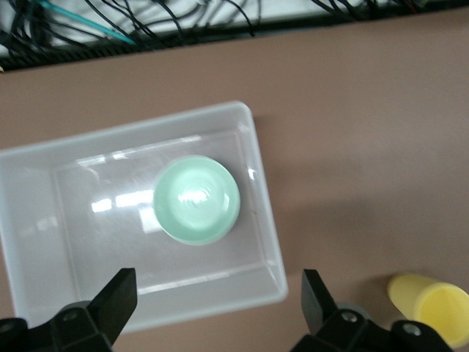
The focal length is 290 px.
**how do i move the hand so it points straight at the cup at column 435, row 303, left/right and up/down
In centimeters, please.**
Right: 29.0cm, down: 13.4cm

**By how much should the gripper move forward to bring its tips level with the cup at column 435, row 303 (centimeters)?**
22.3cm

